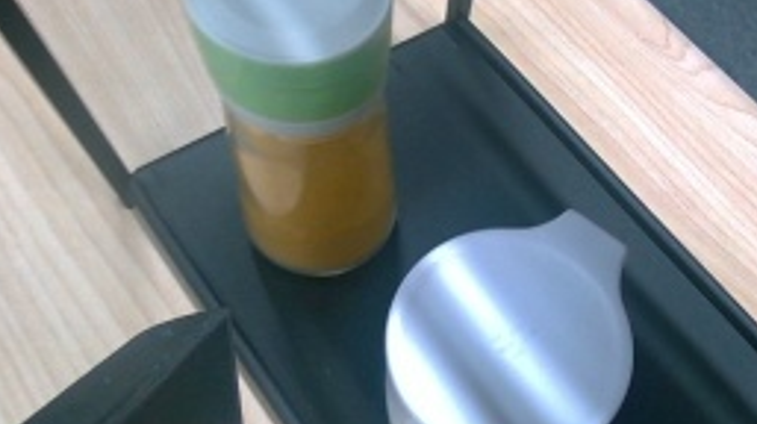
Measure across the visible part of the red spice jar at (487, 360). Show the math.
True size ~ 7.7 cm
Edges: (387, 368), (631, 351)
Apparent size = sqrt((631 - 387)**2 + (368 - 351)**2) = 245 px
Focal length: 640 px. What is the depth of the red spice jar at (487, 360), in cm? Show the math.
Depth = focal length * true size / apparent size = 640 * 7.7 / 245 = 20.1 cm
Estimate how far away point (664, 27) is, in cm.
48.8
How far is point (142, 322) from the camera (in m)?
0.354
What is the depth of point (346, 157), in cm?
28.7
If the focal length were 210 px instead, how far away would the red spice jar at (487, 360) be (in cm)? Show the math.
Depth = focal length * true size / apparent size = 210 * 7.7 / 245 = 6.6 cm
